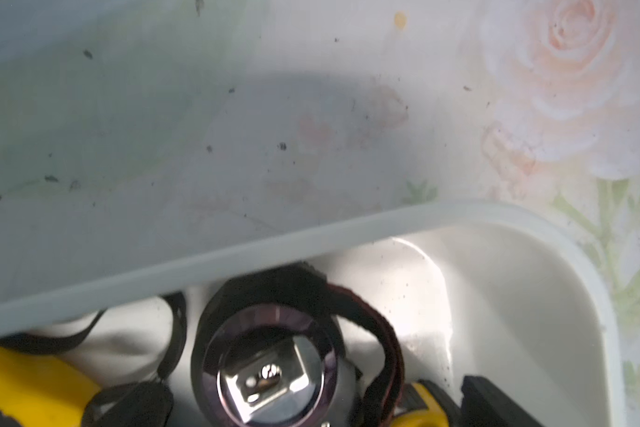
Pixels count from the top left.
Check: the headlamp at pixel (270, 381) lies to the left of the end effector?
yep
